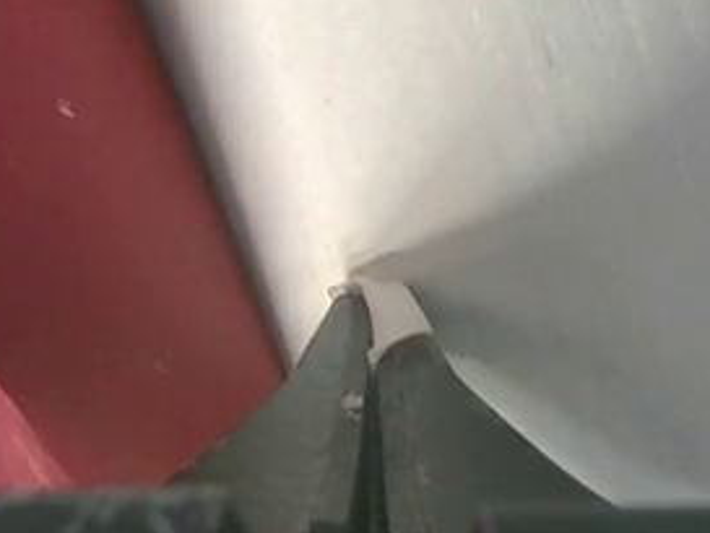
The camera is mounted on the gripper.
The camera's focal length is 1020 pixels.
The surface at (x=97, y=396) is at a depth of 15 centimeters.
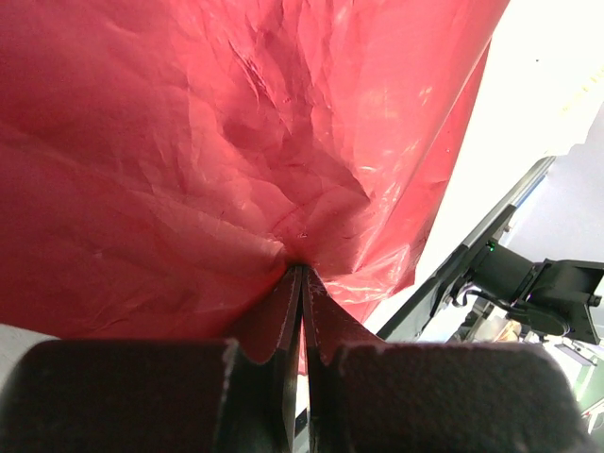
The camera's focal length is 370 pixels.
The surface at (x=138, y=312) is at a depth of 11 centimeters.
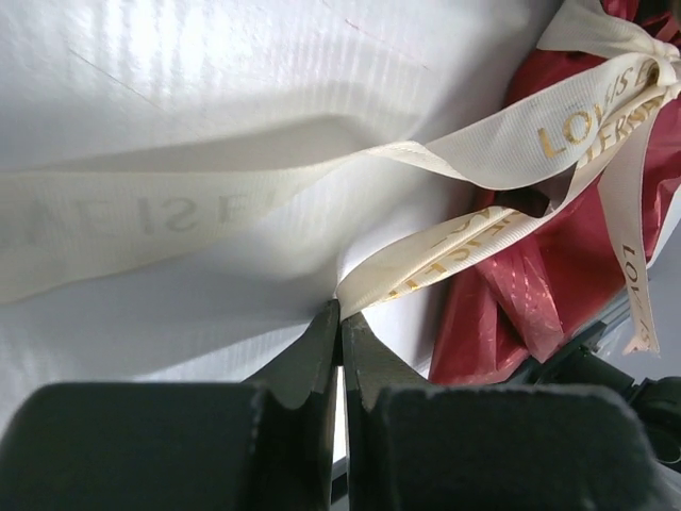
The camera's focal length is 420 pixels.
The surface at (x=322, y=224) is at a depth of 13 centimeters.
